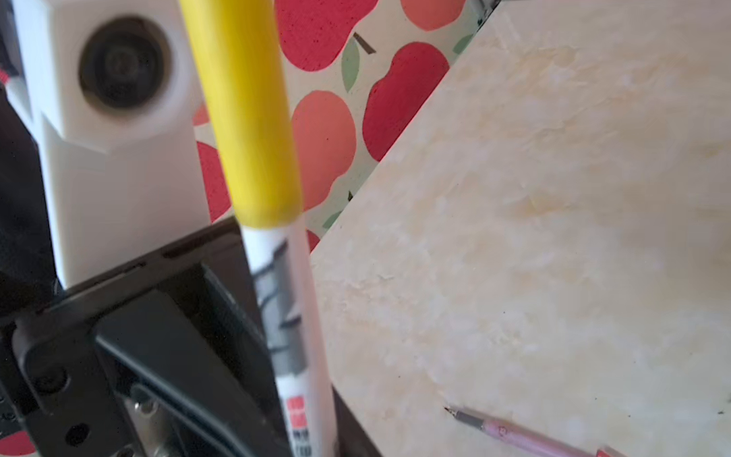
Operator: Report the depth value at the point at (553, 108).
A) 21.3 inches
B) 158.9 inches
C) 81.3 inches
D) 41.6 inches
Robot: A
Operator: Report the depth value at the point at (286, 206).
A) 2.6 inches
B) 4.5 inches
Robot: A
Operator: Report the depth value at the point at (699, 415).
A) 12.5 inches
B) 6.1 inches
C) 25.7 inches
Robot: A
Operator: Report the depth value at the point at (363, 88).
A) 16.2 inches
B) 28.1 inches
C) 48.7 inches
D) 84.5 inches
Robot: B
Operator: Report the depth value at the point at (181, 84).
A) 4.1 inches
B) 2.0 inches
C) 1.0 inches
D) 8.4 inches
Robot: A
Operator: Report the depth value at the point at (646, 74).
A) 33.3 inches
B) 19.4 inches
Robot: B
